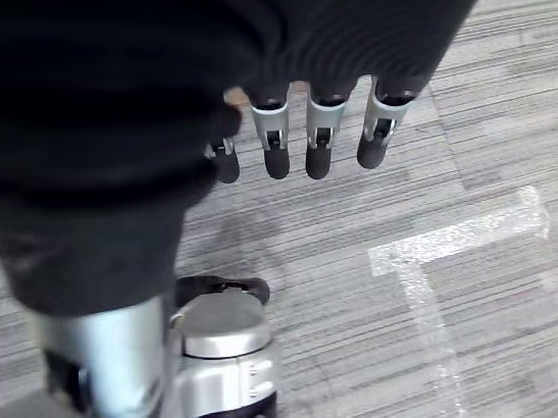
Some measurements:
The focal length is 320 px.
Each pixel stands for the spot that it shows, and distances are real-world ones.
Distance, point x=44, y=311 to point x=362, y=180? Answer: 23.2in
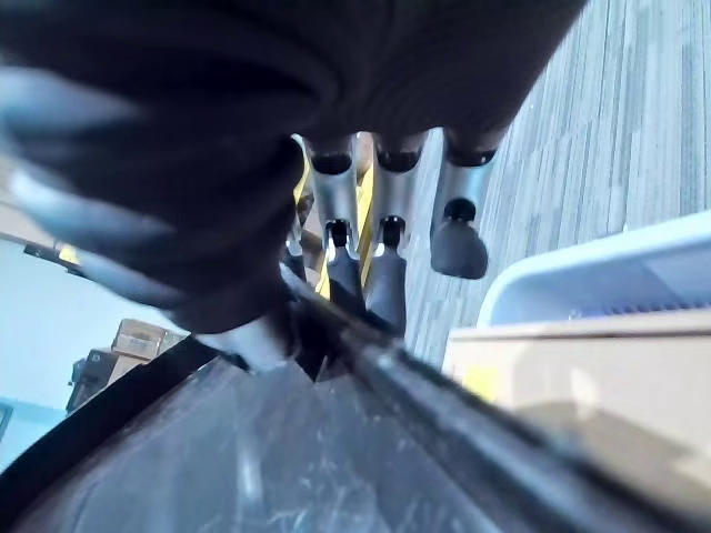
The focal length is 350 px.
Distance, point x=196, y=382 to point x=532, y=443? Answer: 6.1in
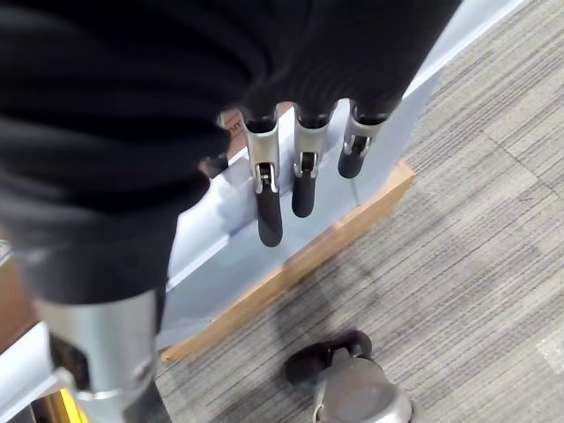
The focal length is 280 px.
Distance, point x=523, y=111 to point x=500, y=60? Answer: 5.1in
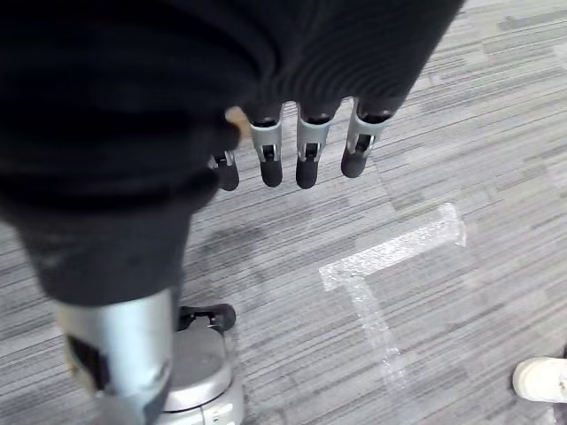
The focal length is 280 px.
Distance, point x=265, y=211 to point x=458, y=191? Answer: 18.7in
